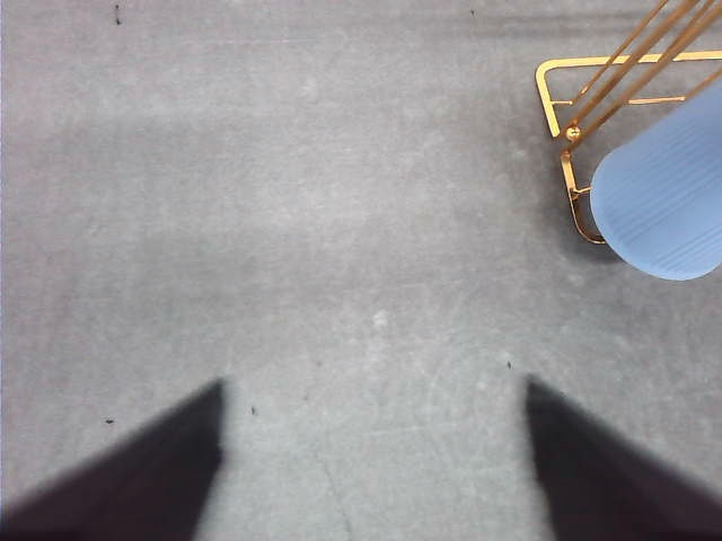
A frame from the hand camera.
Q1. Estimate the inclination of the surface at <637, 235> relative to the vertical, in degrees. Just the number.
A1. 10

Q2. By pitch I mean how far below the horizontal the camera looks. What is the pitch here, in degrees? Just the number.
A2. 74

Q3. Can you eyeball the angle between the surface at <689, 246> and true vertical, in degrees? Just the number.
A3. 10

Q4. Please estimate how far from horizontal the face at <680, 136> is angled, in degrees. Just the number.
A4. 80

